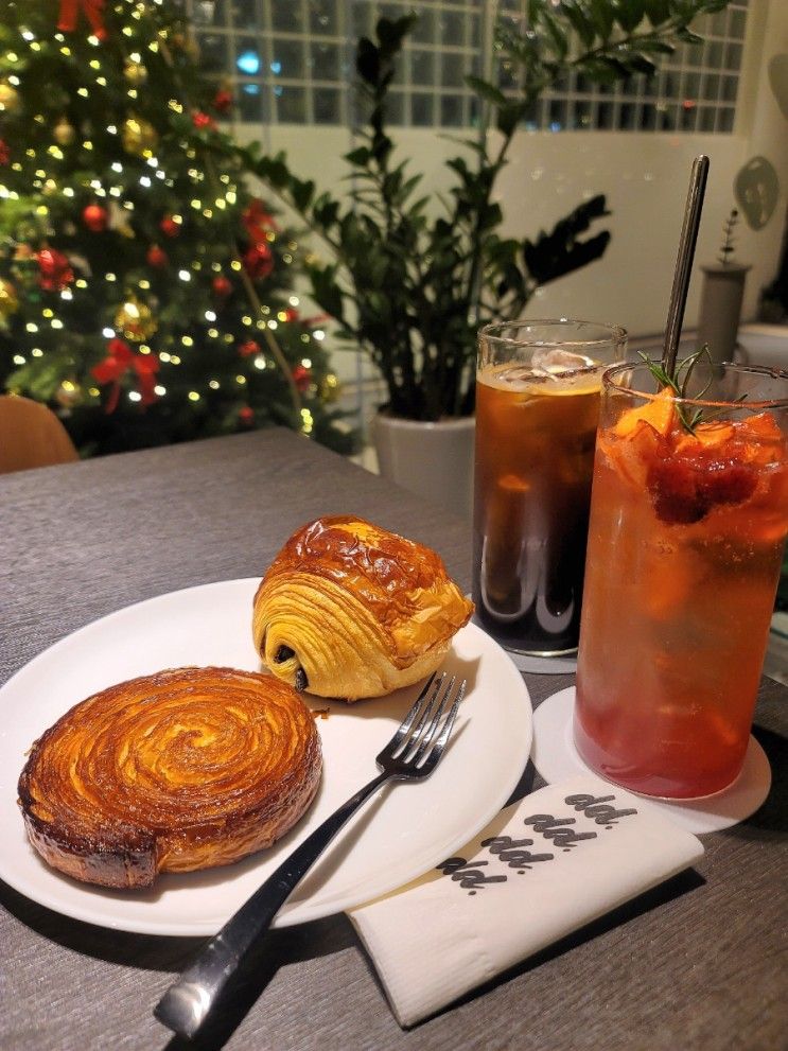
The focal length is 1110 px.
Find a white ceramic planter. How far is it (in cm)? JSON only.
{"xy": [428, 458], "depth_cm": 149.5}
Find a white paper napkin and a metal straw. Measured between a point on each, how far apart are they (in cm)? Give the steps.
White paper napkin: at (518, 891), depth ≈ 38.5 cm
Metal straw: at (685, 262), depth ≈ 41.6 cm
Difference in the image plane ≈ 23.4 cm
Depth difference = 41.6 - 38.5 = 3.1 cm
Total distance = √(difference in the image plane² + depth difference²) = √(23.4² + 3.1²) = 23.6 cm
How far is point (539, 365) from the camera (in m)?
0.52
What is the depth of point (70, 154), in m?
1.52
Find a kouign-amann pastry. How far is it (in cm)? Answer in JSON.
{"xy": [170, 774], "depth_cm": 41.1}
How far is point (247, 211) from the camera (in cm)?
165.2
